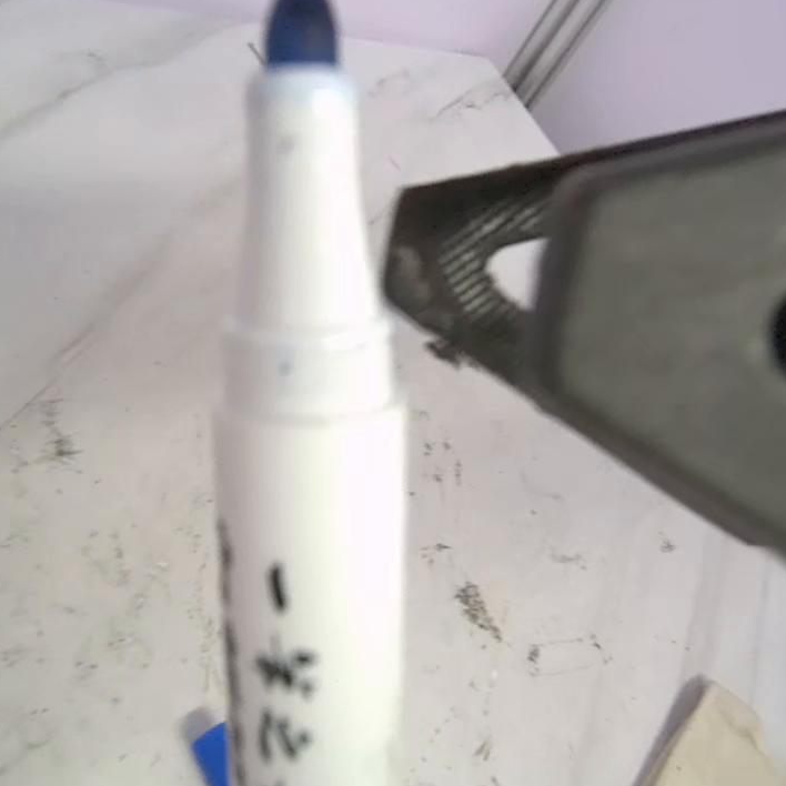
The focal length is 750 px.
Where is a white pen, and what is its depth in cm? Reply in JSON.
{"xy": [314, 417], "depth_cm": 5.2}
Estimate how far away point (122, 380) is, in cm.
30.6
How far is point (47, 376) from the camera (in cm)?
29.1
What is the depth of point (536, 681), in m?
0.328
